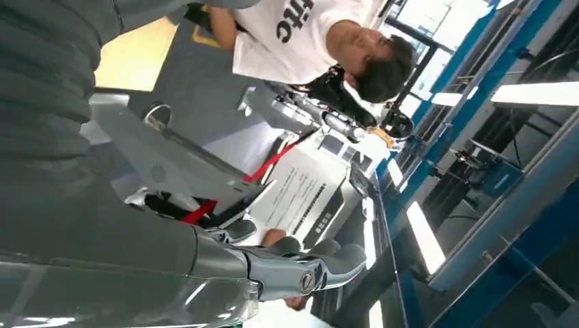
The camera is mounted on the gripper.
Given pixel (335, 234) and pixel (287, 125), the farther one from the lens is pixel (335, 234).
